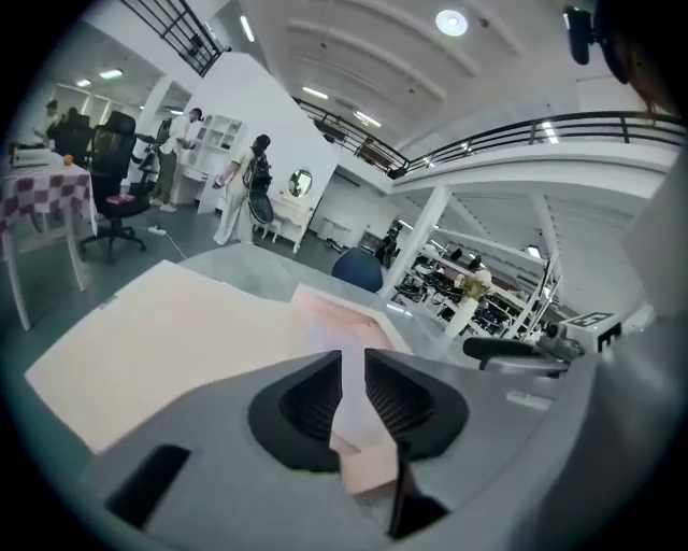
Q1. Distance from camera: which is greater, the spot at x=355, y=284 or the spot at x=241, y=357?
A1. the spot at x=355, y=284

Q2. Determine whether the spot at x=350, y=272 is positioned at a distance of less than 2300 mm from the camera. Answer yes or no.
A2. yes

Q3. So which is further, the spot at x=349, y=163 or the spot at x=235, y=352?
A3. the spot at x=349, y=163

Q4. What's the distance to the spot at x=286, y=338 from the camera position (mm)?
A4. 254 mm

